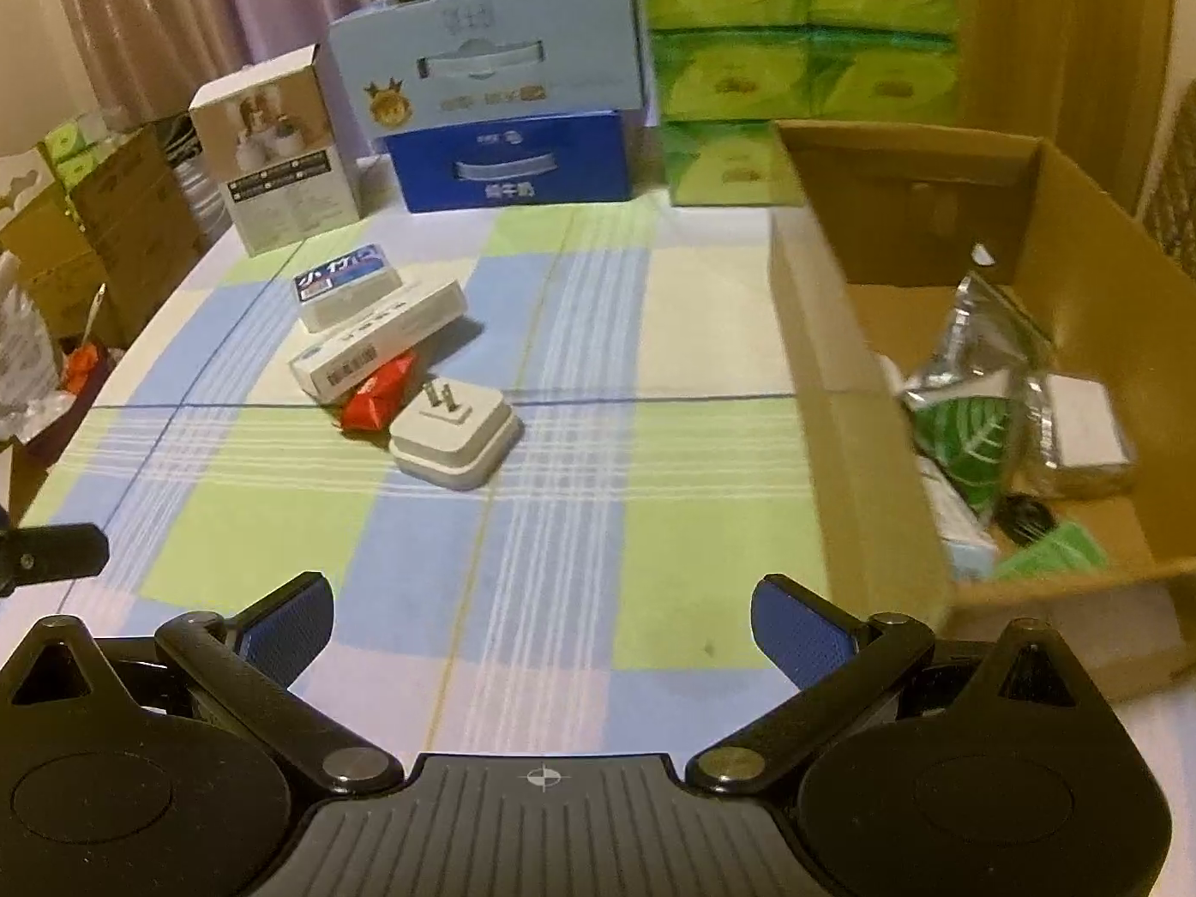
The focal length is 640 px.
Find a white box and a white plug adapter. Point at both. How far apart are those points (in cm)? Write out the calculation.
White box: at (261, 120), depth ~ 52.3 cm
White plug adapter: at (451, 437), depth ~ 35.4 cm
Offset across the image ~ 37.1 cm
Depth offset = 52.3 - 35.4 = 16.9 cm
Total distance = sqrt(offset across the image**2 + depth offset**2) = sqrt(37.1**2 + 16.9**2) = 40.8 cm
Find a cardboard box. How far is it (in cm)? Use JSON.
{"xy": [542, 46], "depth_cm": 46.9}
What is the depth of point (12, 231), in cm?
91.5
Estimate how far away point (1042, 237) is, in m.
0.339
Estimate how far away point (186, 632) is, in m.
0.077
